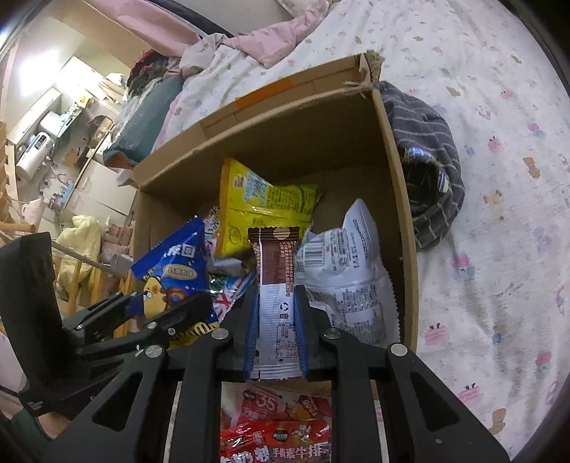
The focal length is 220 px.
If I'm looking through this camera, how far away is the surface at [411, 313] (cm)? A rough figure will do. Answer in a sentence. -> That's 9 cm.
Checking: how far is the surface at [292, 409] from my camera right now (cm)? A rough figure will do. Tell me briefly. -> Approximately 16 cm.
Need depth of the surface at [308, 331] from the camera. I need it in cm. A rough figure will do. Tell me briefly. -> 8 cm.
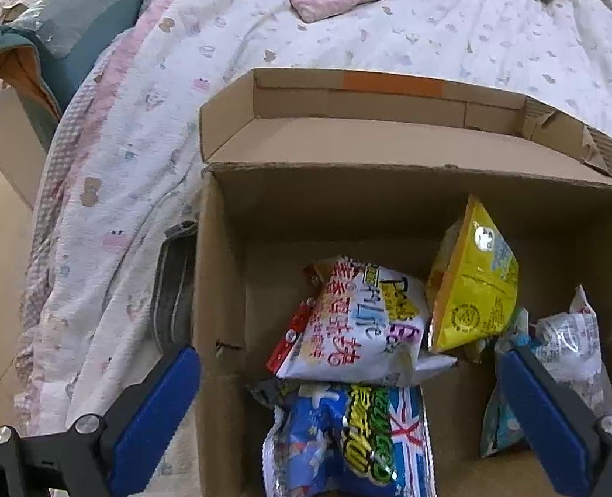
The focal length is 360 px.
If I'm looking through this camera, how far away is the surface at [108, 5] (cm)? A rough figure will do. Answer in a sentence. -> That's 37 cm.
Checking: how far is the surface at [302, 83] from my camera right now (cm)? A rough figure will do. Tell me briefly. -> Approximately 31 cm.
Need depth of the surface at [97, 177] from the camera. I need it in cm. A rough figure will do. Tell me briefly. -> 29 cm.
